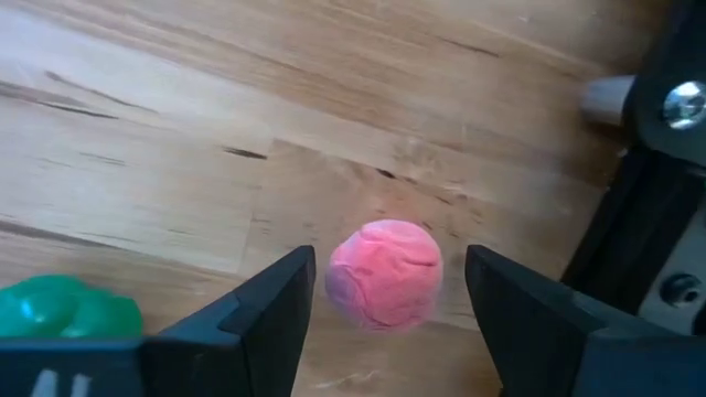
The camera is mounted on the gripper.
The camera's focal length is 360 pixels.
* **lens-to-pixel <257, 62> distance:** 9 cm
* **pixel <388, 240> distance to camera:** 9 cm
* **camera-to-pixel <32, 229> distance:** 10 cm
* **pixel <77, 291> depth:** 9 cm
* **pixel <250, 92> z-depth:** 9 cm
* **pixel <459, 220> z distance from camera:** 11 cm
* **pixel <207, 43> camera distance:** 9 cm
